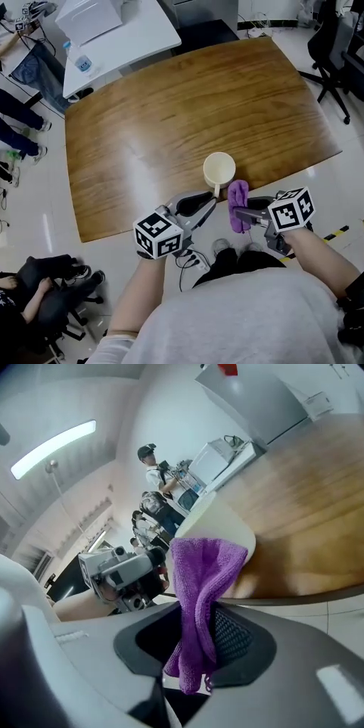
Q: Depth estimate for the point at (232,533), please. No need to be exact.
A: around 13 centimeters
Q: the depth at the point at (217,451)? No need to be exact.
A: around 76 centimeters
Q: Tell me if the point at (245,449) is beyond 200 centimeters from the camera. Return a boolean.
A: false
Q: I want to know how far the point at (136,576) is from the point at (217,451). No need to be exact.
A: around 108 centimeters
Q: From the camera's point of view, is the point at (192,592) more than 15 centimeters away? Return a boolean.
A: false
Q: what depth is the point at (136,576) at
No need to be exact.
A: around 15 centimeters
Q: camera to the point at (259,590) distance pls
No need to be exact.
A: around 11 centimeters
